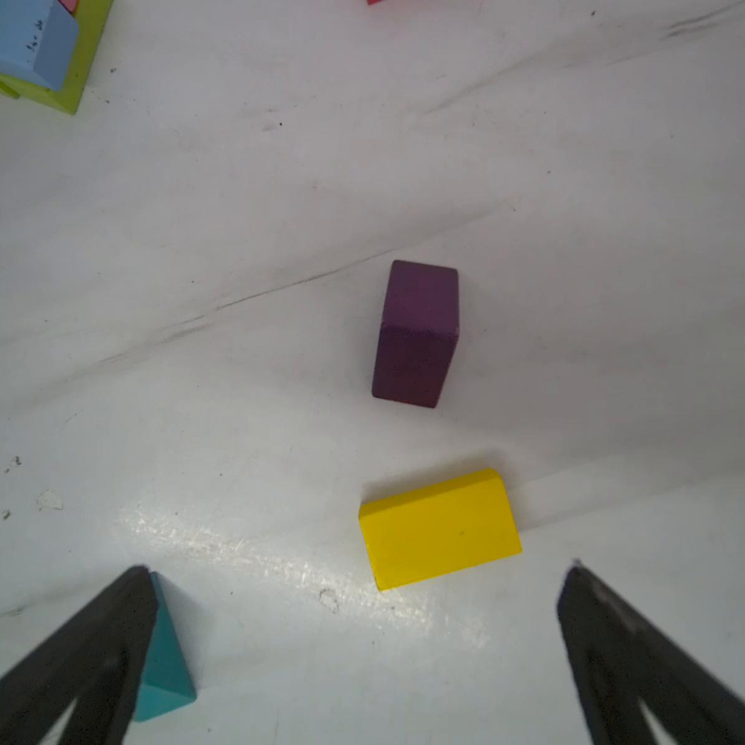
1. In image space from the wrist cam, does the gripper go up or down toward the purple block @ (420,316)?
up
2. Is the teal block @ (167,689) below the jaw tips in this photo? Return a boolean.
True
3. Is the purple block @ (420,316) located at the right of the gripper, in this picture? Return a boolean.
True
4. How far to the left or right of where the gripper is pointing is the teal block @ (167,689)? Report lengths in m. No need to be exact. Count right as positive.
-0.08
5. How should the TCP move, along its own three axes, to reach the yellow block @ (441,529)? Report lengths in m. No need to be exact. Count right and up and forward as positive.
0.04, -0.05, 0.06
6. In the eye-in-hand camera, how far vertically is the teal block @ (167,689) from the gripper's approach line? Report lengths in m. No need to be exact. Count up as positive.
-0.11
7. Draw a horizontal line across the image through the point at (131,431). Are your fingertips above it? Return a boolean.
False
